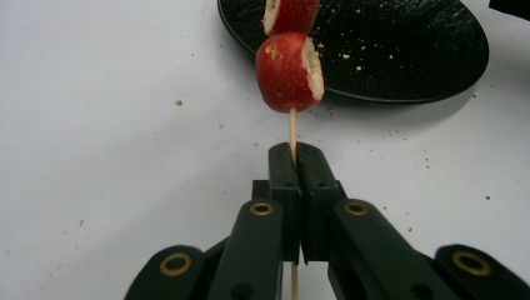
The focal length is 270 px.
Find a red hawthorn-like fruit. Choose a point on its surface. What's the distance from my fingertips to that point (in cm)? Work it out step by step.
Where the fingertips would meet: pixel (289, 165), depth: about 11.2 cm
Red hawthorn-like fruit: pixel (289, 78), depth: about 8.2 cm
Ahead = object depth - fingertip depth = 8.2 - 11.2 = -3.0 cm
Right of the fingertips: about -0.3 cm
Down from the fingertips: about -2.8 cm
Distance = sqrt(ahead^2 + right^2 + down^2) = sqrt((-3.0)^2 + (-0.3)^2 + (-2.8)^2) = 4.1 cm
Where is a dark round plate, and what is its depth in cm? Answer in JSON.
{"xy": [404, 49], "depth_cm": 20.7}
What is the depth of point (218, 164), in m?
0.147
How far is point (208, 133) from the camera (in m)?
0.159
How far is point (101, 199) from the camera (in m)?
0.131
